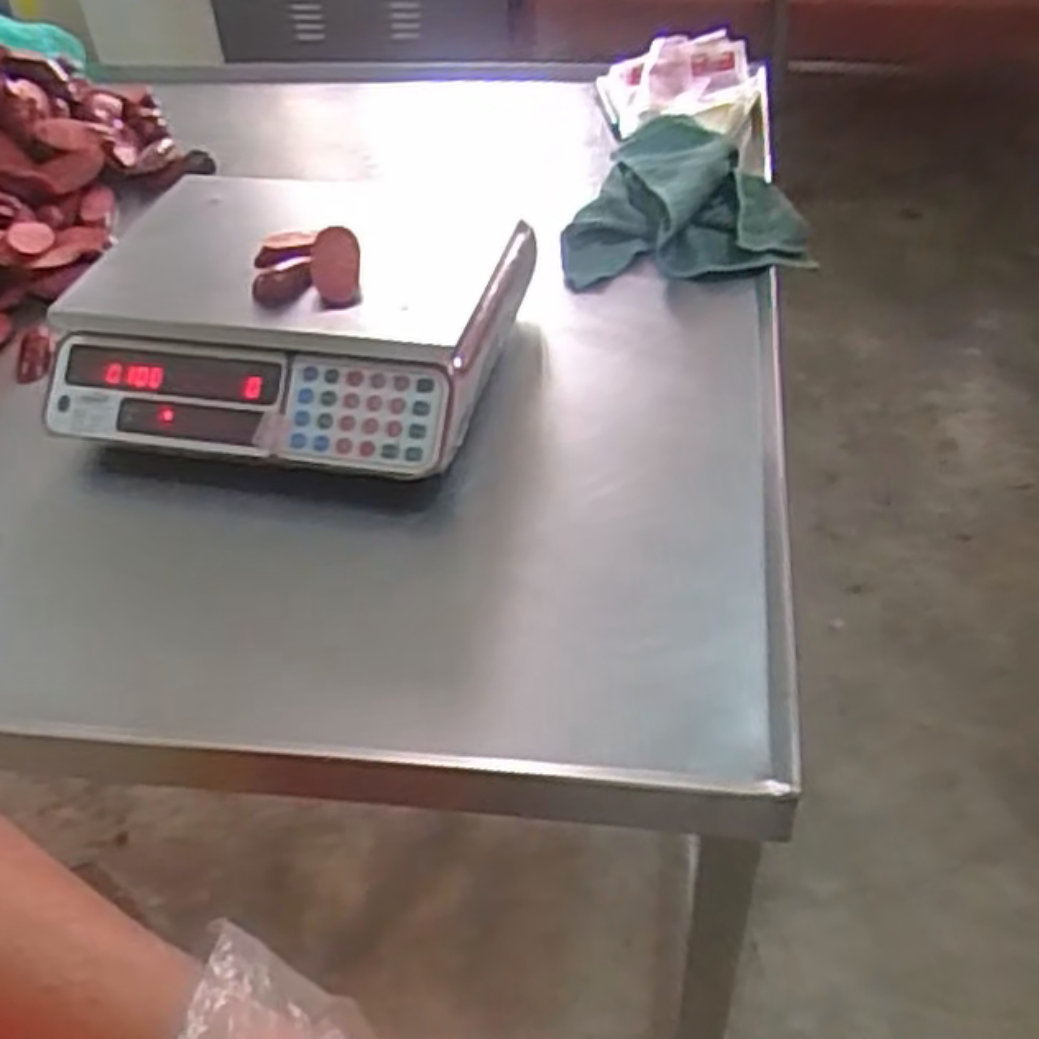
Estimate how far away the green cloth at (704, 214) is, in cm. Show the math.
Edge pixels: (560, 246), (807, 223)
Real size ≈ 25.6 cm
Size in pixels = sqrt((807 - 560)^2 + (246 - 223)^2) = 248 px
Focal length ≈ 1080 px
Depth = focal length * real size / size in pixels = 1080 * 25.6 / 248 = 111.5 cm
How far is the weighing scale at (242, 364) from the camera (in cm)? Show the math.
Edge pixels: (51, 306), (498, 358)
Real size ≈ 40.1 cm
Size in pixels = sqrt((498 - 51)^2 + (358 - 306)^2) = 450 px
Depth = focal length * real size / size in pixels = 1080 * 40.1 / 450 = 96.2 cm
